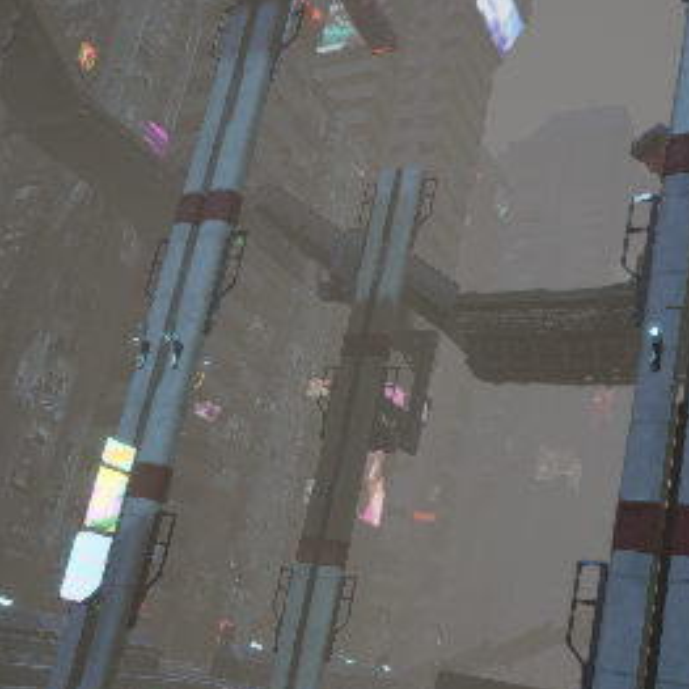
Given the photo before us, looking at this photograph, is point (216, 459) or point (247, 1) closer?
point (247, 1)

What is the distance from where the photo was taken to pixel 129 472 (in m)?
24.6

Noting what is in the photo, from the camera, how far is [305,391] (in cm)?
7402

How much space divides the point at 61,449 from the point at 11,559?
771 cm

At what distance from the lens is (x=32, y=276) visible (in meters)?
51.9

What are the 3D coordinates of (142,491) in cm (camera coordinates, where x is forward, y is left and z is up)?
(2447, 578, -441)

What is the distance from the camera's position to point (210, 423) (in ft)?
196

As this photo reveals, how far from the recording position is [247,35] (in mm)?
30766

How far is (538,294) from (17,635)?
2626 cm

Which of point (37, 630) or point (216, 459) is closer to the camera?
point (37, 630)

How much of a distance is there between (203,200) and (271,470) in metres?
44.2

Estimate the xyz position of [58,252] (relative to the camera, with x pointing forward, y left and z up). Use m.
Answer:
(52.55, 16.60, 4.85)

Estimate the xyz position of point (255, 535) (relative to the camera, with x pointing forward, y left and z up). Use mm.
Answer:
(67960, 7184, -16052)

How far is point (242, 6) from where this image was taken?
31.2 meters

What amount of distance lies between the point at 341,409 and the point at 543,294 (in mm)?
9616

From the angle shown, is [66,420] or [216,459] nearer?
[66,420]

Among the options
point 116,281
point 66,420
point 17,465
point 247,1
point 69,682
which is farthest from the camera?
point 116,281

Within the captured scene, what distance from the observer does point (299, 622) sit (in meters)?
32.2

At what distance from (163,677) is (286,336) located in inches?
1263

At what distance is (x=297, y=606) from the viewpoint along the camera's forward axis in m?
32.7

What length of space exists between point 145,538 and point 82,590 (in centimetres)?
220

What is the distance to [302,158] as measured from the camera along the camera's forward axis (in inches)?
2960

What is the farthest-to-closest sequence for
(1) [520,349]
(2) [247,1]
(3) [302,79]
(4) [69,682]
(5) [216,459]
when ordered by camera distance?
(3) [302,79] > (5) [216,459] > (1) [520,349] > (2) [247,1] > (4) [69,682]
